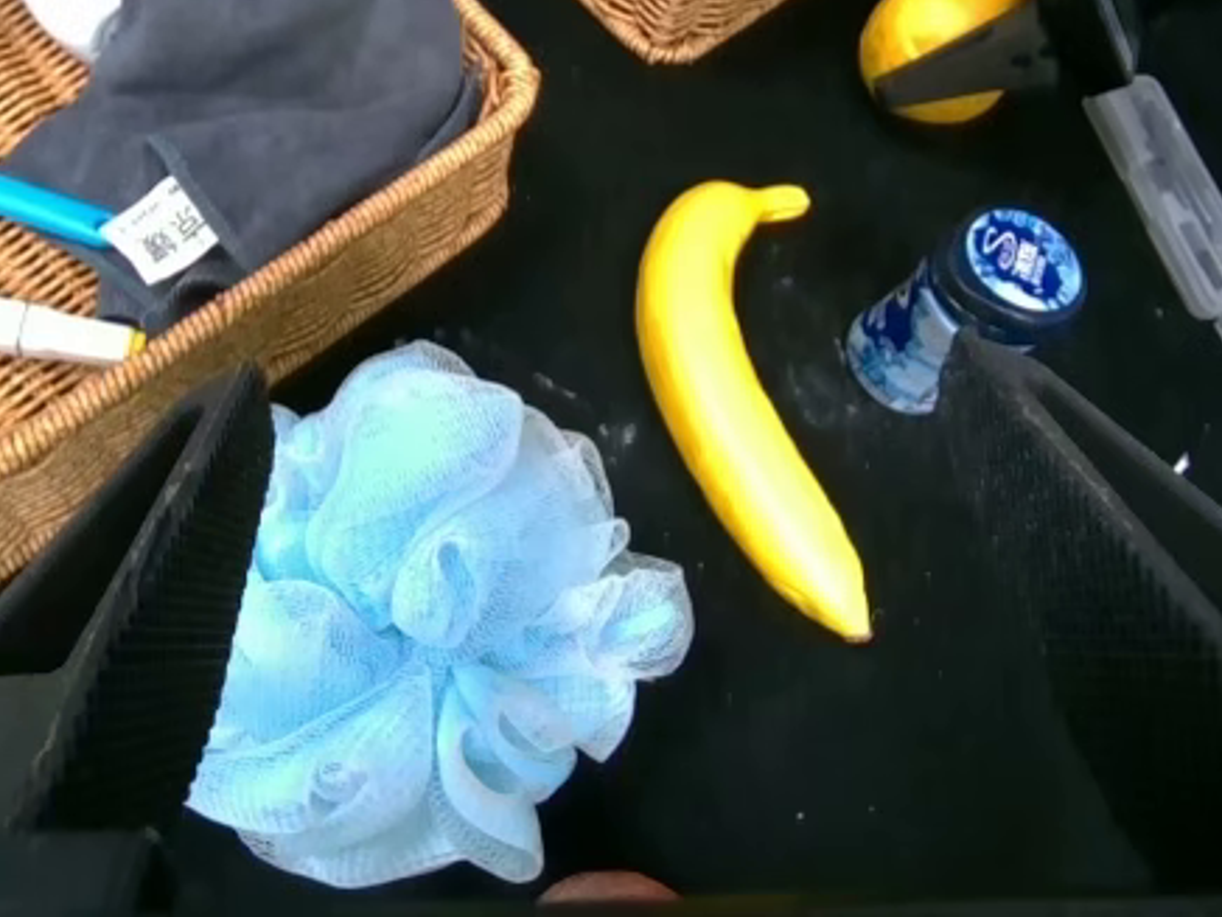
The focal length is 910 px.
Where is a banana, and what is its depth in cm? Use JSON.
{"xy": [732, 441], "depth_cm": 31.6}
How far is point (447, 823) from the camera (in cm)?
20.7
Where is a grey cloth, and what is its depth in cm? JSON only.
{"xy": [278, 88], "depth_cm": 31.3}
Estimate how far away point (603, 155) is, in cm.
38.7
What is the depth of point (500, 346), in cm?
34.5
